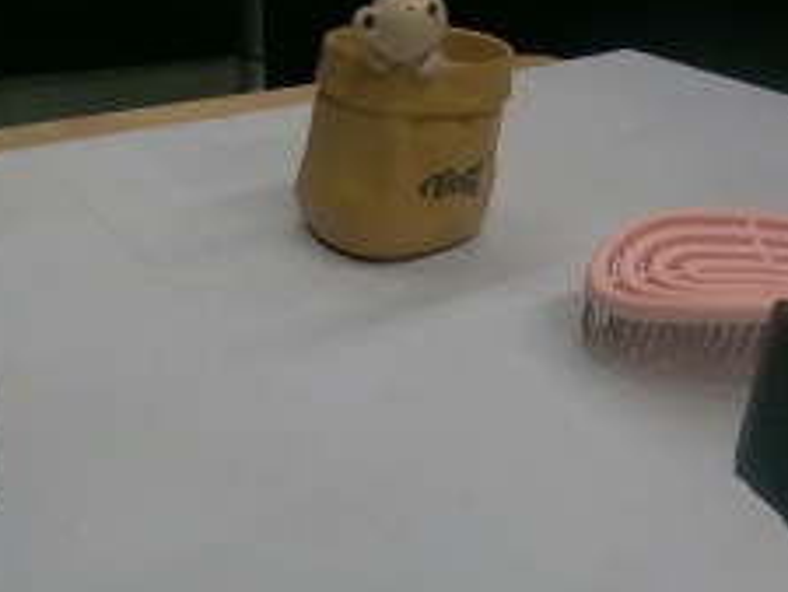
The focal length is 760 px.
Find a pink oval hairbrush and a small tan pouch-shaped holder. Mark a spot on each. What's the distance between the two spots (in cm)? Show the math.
Pink oval hairbrush: pixel (688, 278), depth ≈ 25.3 cm
Small tan pouch-shaped holder: pixel (394, 180), depth ≈ 29.1 cm
Offset in the image plane ≈ 10.4 cm
Depth offset = 29.1 − 25.3 = 3.8 cm
Distance = √(offset in the image plane² + depth offset²) = √(10.4² + 3.8²) = 11.1 cm
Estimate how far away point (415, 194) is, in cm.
29.5
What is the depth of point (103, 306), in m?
0.276
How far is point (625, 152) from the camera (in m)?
0.445
